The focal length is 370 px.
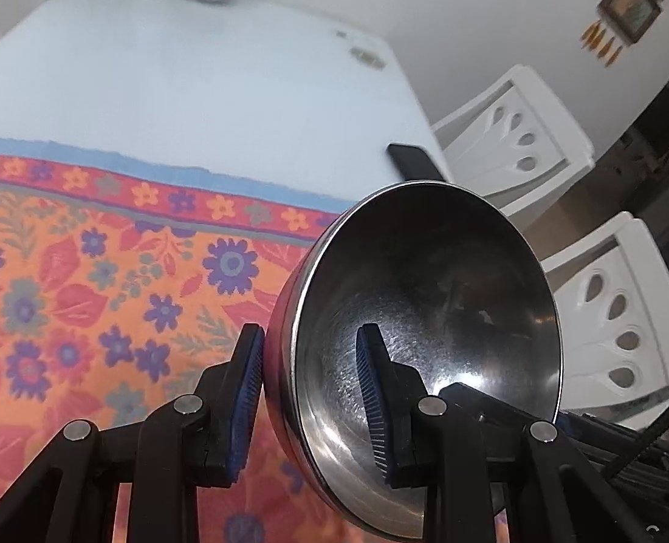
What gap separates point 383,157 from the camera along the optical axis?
0.511 m

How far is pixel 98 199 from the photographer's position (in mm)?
285

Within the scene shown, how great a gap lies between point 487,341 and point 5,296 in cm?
32.7

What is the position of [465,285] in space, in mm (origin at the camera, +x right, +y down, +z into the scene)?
(62, 7, 170)

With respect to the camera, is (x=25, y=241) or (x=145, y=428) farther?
(x=25, y=241)

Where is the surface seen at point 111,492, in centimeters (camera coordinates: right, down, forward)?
(-4.9, 5.2, 6.3)

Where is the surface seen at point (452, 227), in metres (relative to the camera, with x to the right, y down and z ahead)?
(0.051, -0.018, 0.156)

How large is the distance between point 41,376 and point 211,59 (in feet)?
1.600

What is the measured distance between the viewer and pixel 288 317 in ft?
0.335

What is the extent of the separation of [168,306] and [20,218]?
162 millimetres

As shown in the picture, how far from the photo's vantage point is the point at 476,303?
6.64 inches

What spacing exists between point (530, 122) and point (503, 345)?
73.2 centimetres

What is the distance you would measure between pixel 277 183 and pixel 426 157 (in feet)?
0.858

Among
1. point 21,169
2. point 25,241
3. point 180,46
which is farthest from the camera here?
point 180,46

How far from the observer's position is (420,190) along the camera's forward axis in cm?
14.0

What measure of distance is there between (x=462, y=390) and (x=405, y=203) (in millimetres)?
79

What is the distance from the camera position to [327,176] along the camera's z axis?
1.429 ft

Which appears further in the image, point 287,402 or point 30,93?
point 30,93

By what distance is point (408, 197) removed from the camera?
14.4cm

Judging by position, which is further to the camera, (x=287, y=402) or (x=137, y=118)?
(x=137, y=118)

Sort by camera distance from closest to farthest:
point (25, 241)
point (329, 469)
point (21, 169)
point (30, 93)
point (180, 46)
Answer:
1. point (329, 469)
2. point (25, 241)
3. point (21, 169)
4. point (30, 93)
5. point (180, 46)

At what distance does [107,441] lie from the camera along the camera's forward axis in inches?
2.65

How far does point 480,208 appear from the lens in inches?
5.60
